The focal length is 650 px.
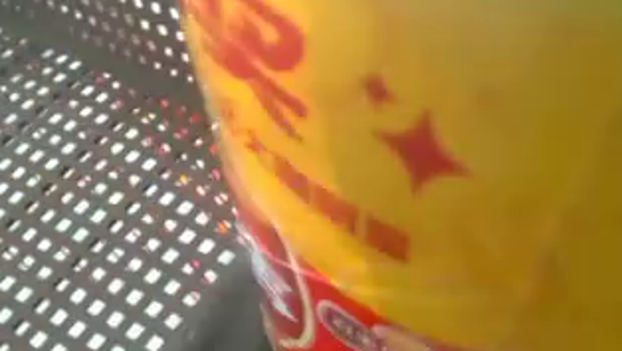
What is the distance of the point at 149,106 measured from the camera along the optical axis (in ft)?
1.064

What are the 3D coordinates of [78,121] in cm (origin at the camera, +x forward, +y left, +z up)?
(32.7, 10.7, 2.4)

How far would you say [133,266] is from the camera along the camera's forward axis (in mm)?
282

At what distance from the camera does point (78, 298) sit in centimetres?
27.8

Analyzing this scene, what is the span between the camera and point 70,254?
28.9 cm

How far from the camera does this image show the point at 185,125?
0.314 m

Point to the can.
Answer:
(529, 187)

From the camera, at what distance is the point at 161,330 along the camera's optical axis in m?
0.260

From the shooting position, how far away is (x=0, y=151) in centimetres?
32.5

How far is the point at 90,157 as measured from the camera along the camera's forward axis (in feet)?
1.031
